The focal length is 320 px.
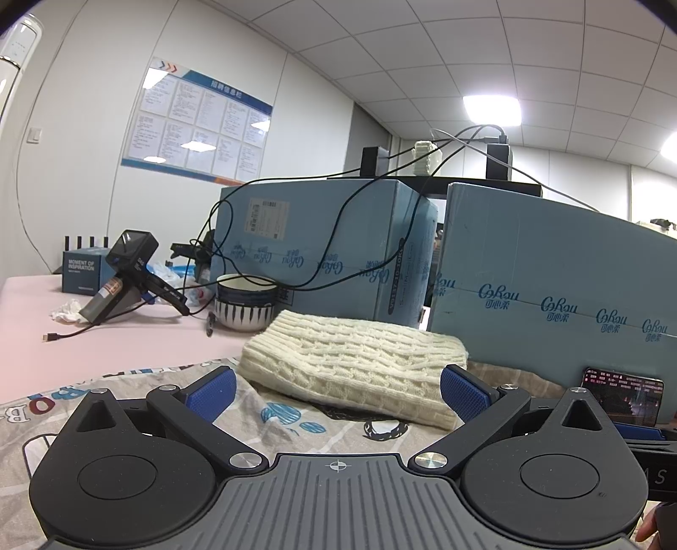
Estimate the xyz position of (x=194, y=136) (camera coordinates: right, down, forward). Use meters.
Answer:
(-1.044, -1.106, 1.863)

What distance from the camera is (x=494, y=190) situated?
367mm

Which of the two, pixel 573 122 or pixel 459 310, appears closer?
pixel 459 310

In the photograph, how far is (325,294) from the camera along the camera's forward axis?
1.685 feet

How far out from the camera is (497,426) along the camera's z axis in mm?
73

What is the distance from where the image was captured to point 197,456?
0.197 ft

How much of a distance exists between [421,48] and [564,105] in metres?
1.523

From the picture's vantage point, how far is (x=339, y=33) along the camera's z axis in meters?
1.981

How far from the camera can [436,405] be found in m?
0.280

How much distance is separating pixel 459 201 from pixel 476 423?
0.367 m

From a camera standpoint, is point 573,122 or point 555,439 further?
point 573,122

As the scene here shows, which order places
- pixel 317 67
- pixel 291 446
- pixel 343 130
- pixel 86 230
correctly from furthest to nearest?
pixel 343 130, pixel 317 67, pixel 86 230, pixel 291 446

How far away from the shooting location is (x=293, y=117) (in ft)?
8.539

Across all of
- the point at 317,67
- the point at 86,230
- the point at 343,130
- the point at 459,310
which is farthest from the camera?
the point at 343,130

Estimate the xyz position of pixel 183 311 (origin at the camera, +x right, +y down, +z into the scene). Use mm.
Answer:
(-296, 36, 538)

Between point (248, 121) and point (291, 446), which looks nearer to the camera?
point (291, 446)

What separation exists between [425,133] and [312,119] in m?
1.855

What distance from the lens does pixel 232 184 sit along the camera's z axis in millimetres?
2252

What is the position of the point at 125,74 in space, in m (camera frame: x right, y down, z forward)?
(-1.373, -1.380, 1.277)

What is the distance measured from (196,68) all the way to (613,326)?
258.2cm

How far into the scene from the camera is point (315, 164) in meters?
3.012

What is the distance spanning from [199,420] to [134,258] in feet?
1.558

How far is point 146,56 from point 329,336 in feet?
7.464
